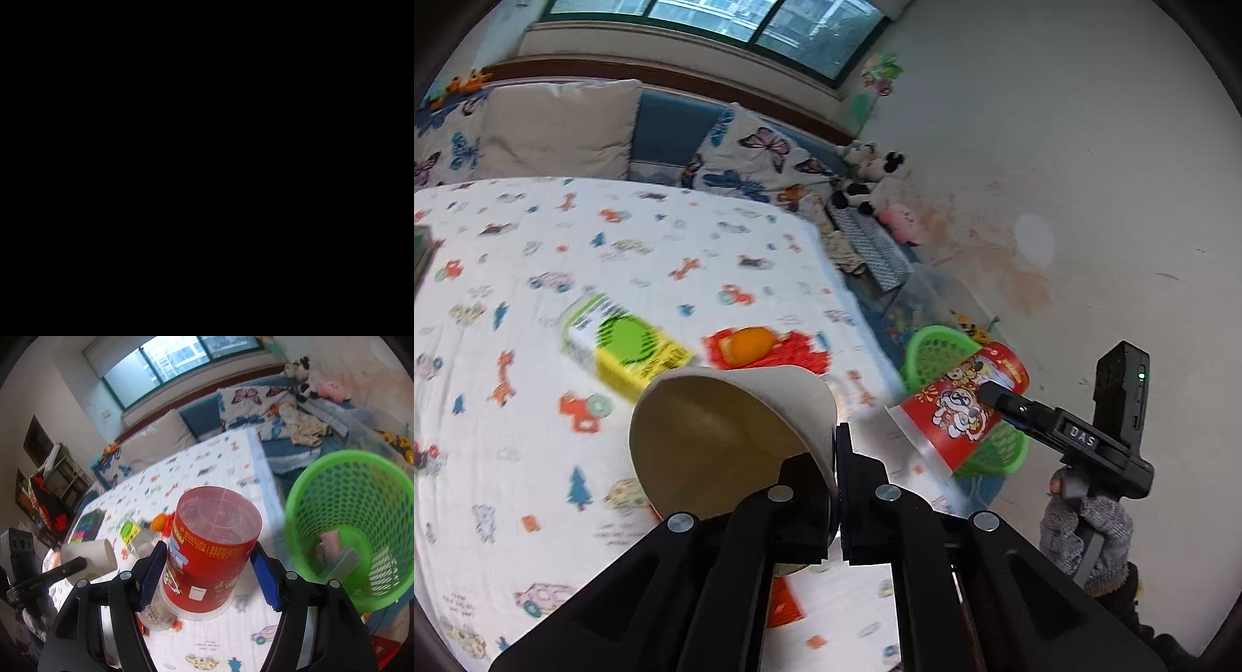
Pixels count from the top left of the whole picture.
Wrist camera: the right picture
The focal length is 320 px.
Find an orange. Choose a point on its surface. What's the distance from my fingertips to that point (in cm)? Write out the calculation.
Where the fingertips would meet: at (825, 435), depth ≈ 13.1 cm
Orange: at (750, 345), depth ≈ 26.0 cm
Forward = object depth - fingertip depth = 26.0 - 13.1 = 12.9 cm
Right of the fingertips ≈ -6.3 cm
Down from the fingertips ≈ -4.0 cm
Total distance = √(forward² + right² + down²) = √(12.9² + (-6.3)² + (-4.0)²) = 14.9 cm
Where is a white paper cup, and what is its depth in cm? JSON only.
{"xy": [725, 440], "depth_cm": 13.9}
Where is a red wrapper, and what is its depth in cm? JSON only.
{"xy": [797, 352], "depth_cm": 27.8}
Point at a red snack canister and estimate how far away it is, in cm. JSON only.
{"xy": [963, 408], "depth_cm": 23.2}
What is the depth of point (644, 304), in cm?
28.1
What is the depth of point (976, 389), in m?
0.24
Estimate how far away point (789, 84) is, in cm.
137.7
